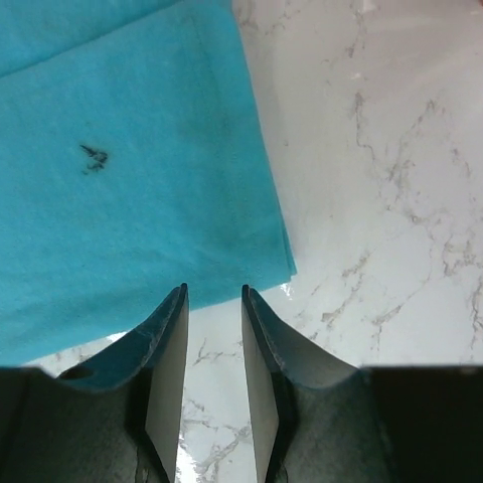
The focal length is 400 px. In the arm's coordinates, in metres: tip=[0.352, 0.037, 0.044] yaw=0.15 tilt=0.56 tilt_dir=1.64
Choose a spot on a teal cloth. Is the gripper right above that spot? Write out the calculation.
Teal cloth: at (85, 170)
Spot straight below the gripper: (210, 268)
Gap right in the image: about -0.051 m
Gap up in the image: about 0.044 m
Image right, in the arm's axes = (cos(yaw), sin(yaw)) = (cos(0.15), sin(0.15)) = (0.989, 0.149)
Image up, in the arm's axes = (-sin(yaw), cos(yaw)) = (-0.149, 0.989)
Move = gap right * image right + gap up * image up = -0.051 * (0.989, 0.149) + 0.044 * (-0.149, 0.989) = (-0.057, 0.036) m
Goal = tip + move = (0.352, 0.037) + (-0.057, 0.036) = (0.295, 0.073) m
Length of the move = sqrt((-0.057)^2 + 0.036^2) = 0.067 m
Lined up (within 0.02 m)? 0.067 >= 0.02, so no
